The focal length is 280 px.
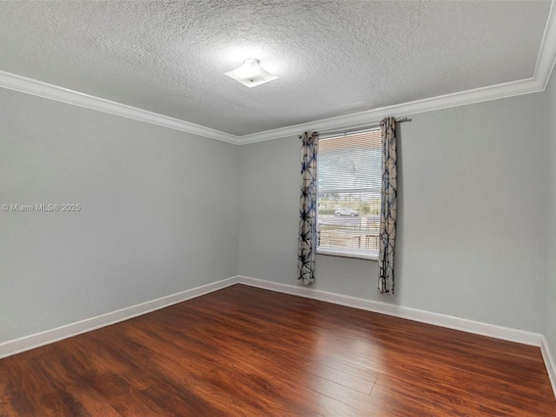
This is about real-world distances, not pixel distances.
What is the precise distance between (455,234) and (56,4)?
157 inches

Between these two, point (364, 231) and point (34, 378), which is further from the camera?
point (364, 231)

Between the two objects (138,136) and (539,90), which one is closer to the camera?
(539,90)

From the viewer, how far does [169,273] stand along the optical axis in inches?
154

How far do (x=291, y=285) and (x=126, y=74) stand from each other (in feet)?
11.4

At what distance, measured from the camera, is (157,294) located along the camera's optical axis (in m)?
3.75

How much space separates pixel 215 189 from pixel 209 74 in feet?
7.51

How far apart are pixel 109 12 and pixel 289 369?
291cm

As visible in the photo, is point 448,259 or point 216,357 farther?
point 448,259

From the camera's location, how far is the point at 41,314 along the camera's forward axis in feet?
8.86

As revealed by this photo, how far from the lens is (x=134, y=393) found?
2034mm

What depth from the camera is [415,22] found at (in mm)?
1882

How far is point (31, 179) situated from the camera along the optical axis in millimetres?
2653

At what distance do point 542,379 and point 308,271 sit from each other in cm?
252

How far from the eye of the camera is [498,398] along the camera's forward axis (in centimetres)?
206

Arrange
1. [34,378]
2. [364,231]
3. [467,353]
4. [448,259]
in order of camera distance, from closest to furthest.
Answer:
1. [34,378]
2. [467,353]
3. [448,259]
4. [364,231]

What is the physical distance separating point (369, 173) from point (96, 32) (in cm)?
322

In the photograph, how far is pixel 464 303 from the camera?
316 centimetres

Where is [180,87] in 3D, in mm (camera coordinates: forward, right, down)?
(2848, -1008, -1245)

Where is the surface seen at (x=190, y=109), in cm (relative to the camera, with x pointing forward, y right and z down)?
(350, -111, -126)

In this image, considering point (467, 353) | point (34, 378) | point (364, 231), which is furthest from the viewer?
point (364, 231)

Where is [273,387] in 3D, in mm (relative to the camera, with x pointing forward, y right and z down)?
(2137, -38, 1365)

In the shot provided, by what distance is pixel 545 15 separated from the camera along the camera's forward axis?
182 cm
